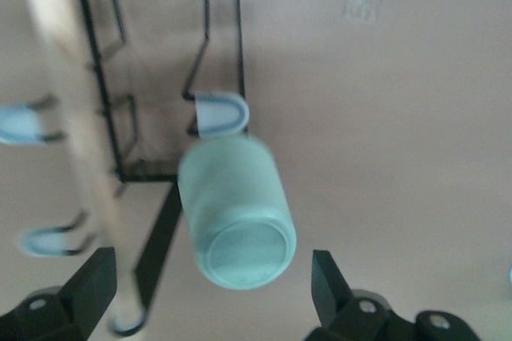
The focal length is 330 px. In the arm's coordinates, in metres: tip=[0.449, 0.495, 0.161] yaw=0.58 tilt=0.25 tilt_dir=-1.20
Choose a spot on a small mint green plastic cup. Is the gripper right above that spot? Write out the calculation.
Small mint green plastic cup: at (233, 201)
Where the gripper would land: (220, 235)
Error right in the image: about 0.007 m
Error up in the image: about 0.016 m
Image right, in the arm's axes = (cos(yaw), sin(yaw)) = (cos(0.58), sin(0.58)) = (0.836, 0.548)
Image up, in the arm's axes = (-sin(yaw), cos(yaw)) = (-0.548, 0.836)
Move = error right * image right + error up * image up = 0.007 * (0.836, 0.548) + 0.016 * (-0.548, 0.836) = (-0.003, 0.017) m
New position = tip + move = (0.449, 0.495) + (-0.003, 0.017) = (0.446, 0.512) m
Length of the move = sqrt((-0.003)^2 + 0.017^2) = 0.017 m
Lined up (within 0.02 m)? 0.017 < 0.02, so yes
